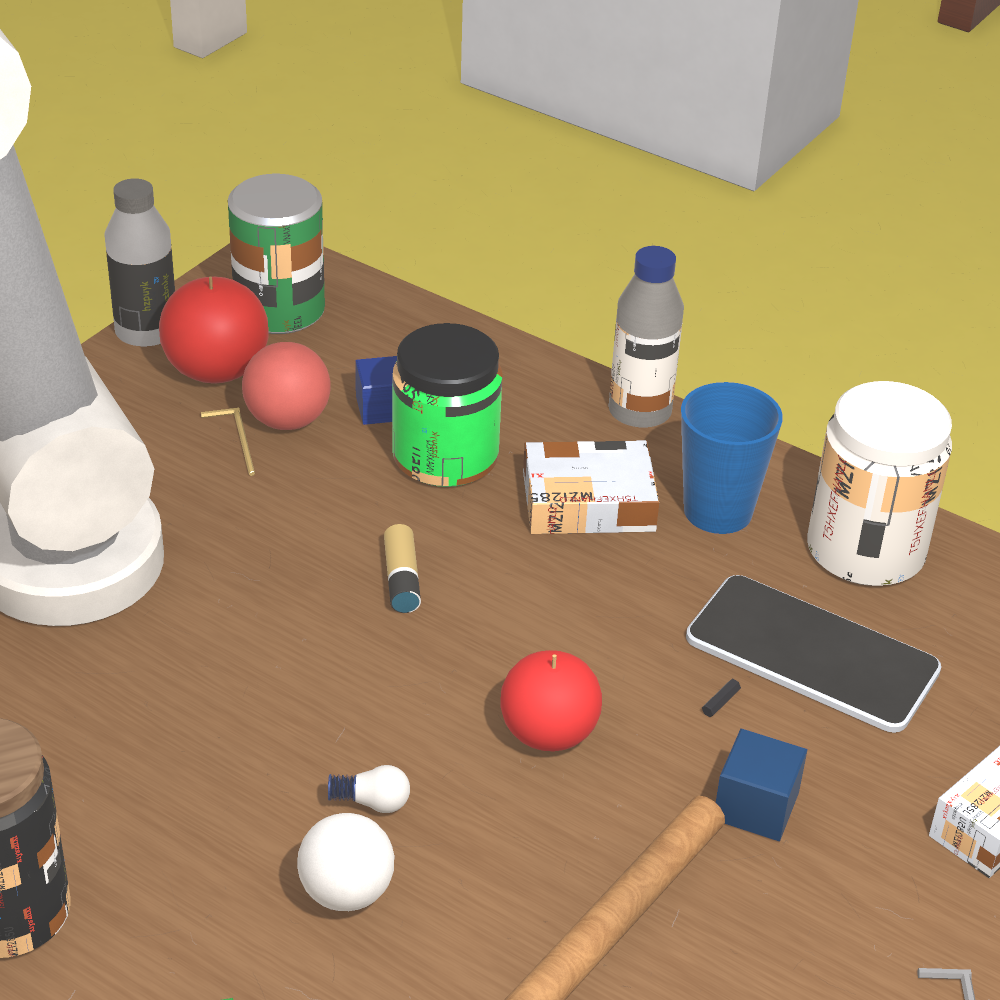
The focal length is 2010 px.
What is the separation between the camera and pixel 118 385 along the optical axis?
5.143ft

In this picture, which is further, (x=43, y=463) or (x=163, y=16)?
(x=163, y=16)

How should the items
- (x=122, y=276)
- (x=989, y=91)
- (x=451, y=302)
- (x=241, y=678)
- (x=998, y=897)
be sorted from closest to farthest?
(x=998, y=897)
(x=241, y=678)
(x=122, y=276)
(x=451, y=302)
(x=989, y=91)

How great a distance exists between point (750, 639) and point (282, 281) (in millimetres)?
489

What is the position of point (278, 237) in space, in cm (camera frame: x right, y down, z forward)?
(-17.2, -20.4, 156.2)

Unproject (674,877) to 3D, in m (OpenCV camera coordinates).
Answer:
(0.104, 0.225, 1.200)

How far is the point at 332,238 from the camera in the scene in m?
3.112

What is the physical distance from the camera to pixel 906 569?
1.412 metres

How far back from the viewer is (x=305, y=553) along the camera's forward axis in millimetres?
1427

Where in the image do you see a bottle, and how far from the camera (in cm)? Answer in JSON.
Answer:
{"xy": [647, 341], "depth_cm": 149.8}

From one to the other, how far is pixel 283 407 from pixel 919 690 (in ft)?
1.658

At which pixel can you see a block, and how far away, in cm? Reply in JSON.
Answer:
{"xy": [375, 389], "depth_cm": 152.0}

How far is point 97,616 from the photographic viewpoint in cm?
136.0

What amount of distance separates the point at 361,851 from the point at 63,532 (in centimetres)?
31.7

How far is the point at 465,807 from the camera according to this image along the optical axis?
1.253 metres

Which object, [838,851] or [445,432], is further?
[445,432]

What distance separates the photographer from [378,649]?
1.356 meters

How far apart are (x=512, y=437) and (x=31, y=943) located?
0.564 m

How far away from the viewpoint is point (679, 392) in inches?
111.96
